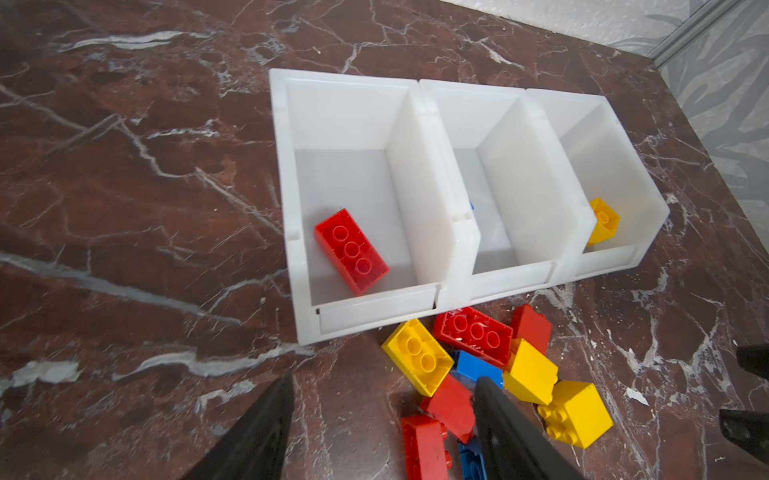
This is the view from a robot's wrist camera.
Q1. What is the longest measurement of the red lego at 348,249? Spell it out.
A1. Six centimetres

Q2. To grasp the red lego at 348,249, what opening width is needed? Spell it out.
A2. Three centimetres

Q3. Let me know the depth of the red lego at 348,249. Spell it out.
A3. Twenty-three centimetres

